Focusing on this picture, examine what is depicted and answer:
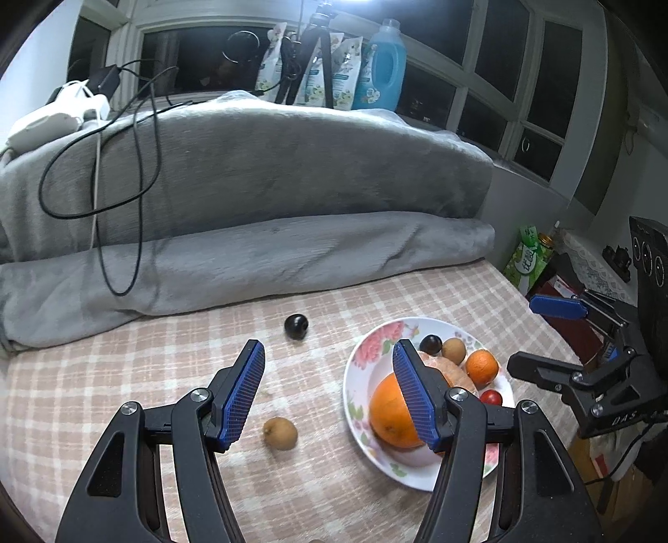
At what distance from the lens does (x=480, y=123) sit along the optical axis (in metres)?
1.250

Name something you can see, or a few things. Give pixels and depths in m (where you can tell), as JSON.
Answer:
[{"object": "floral white plate", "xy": [363, 413], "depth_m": 0.180}, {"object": "loose brown longan", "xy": [280, 432], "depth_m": 0.161}, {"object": "loose dark plum", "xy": [296, 326], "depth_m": 0.249}, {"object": "rolled grey blanket", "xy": [250, 259], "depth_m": 0.260}, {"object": "window sill", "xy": [234, 102]}]

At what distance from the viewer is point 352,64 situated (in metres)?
0.493

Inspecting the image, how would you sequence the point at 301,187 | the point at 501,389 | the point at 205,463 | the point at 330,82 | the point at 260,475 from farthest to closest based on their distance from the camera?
the point at 330,82, the point at 301,187, the point at 501,389, the point at 260,475, the point at 205,463

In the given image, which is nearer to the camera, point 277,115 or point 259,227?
point 277,115

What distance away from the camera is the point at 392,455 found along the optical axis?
0.154 meters

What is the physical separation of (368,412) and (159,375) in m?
0.191

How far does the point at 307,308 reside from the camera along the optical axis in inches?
11.42

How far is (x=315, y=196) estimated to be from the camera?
0.971ft

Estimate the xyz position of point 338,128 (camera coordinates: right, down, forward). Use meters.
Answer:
(0.011, -0.163, 0.249)

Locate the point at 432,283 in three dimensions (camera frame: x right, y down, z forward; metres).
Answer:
(0.158, 0.011, 0.367)

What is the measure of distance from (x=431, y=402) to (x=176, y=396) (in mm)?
209

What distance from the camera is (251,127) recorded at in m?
0.212

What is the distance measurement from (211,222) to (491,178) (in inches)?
18.83

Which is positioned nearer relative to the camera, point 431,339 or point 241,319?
point 431,339

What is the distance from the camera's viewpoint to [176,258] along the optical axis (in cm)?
22.7

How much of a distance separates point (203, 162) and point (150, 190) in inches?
2.53

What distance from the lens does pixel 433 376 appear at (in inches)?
3.45
